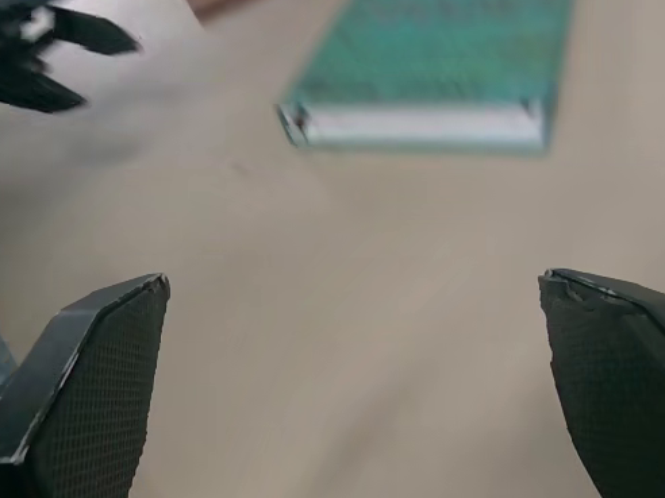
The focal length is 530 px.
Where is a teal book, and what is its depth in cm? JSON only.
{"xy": [442, 57], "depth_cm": 32.6}
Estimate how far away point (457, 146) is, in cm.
31.0
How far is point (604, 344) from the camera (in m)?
0.077
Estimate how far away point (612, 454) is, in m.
0.074
